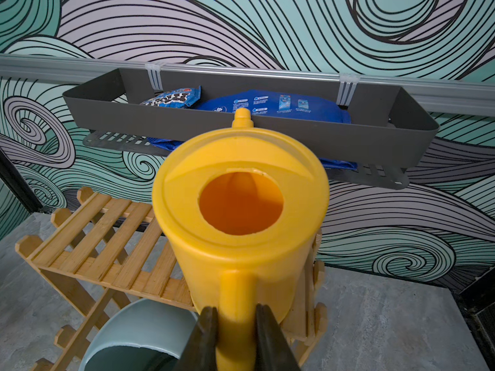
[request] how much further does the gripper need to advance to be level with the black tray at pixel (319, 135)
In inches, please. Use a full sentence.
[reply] Depth-wise, along the approach, the black tray at pixel (319, 135) lies in front of the fingers by 5.8 in.
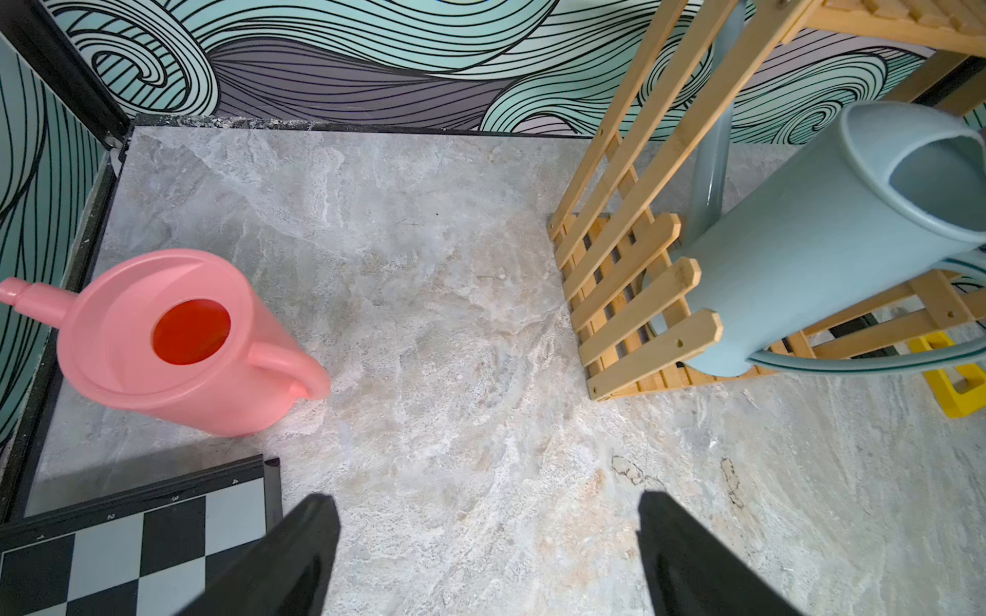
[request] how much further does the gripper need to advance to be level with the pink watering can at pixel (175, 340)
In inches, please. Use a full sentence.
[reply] Depth-wise, along the approach, the pink watering can at pixel (175, 340) lies in front of the fingers by 4.8 in.
